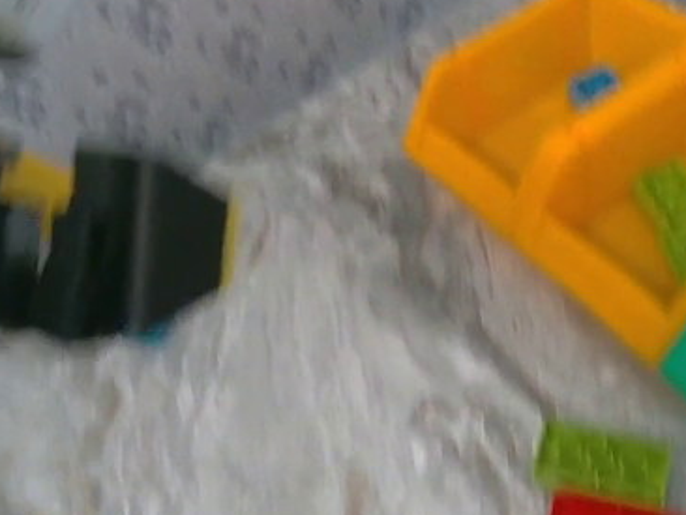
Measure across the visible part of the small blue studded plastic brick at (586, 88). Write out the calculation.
Physical size ≈ 3.4 cm
Edges: (570, 97), (613, 75)
Apparent size = √((613 − 570)² + (97 − 75)²) = 48 px
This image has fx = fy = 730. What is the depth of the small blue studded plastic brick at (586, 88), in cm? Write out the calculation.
Distance from the camera = focal length × physical size ÷ apparent size = 730 × 3.4 ÷ 48 = 51.7 cm
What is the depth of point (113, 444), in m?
0.464
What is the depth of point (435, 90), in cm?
49.9
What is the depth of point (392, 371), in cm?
44.9
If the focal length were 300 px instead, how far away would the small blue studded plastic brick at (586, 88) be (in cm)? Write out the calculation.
Distance from the camera = focal length × physical size ÷ apparent size = 300 × 3.4 ÷ 48 = 21.2 cm
